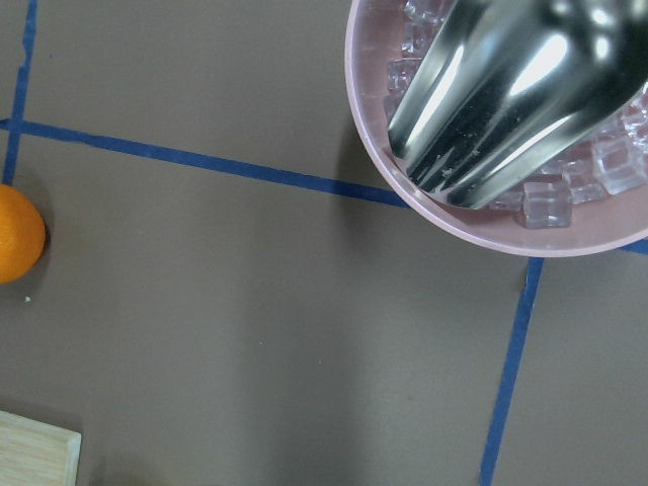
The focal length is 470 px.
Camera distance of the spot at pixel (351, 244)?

Around 34.0 cm.

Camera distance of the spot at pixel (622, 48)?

Around 22.9 cm.

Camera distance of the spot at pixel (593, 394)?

Around 32.5 cm.

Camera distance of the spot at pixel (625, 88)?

Around 22.9 cm.

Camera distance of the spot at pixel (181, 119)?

Around 35.0 cm.

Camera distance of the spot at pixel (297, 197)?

Around 34.3 cm.

